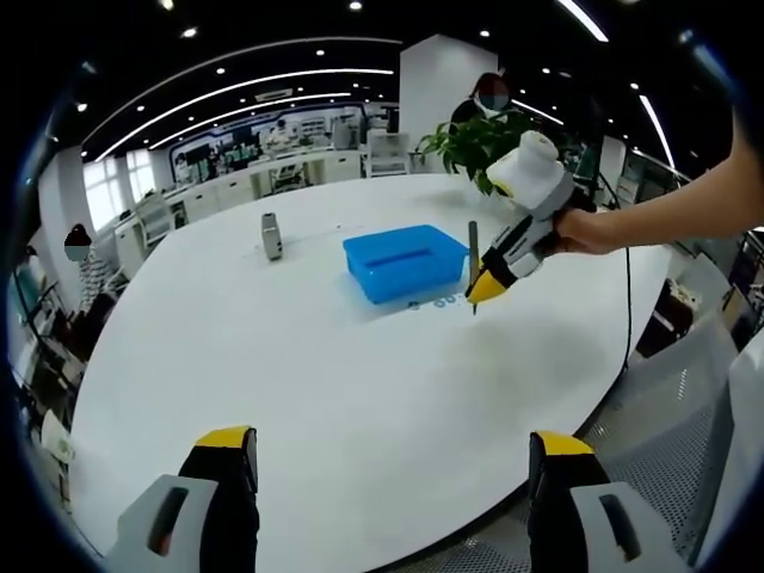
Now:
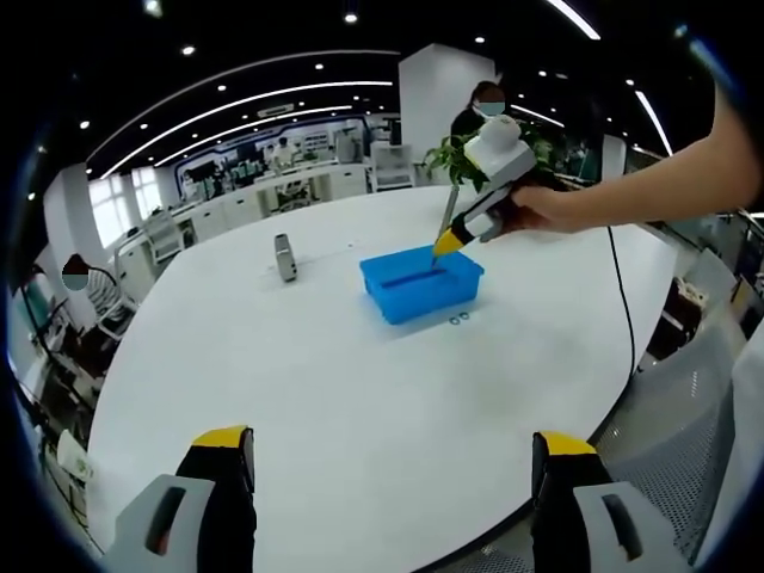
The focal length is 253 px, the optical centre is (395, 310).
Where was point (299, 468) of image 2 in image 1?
[270, 448]
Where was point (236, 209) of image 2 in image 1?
[229, 192]
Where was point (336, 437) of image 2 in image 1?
[309, 417]
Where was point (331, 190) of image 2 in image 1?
[324, 175]
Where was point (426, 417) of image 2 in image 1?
[404, 399]
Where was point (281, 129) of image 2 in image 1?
[278, 114]
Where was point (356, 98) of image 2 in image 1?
[355, 85]
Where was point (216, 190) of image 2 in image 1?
[210, 173]
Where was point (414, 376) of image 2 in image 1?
[394, 357]
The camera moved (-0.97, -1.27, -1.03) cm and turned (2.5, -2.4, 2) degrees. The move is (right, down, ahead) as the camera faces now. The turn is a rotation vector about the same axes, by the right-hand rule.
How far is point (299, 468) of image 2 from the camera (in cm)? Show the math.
Same point in image 1: (270, 448)
Lens distortion: too large to triangulate
Estimated depth ~ 19.4 cm
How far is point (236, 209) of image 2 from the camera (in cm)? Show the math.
Same point in image 1: (229, 192)
Lens distortion: too large to triangulate
Estimated depth ~ 198.9 cm
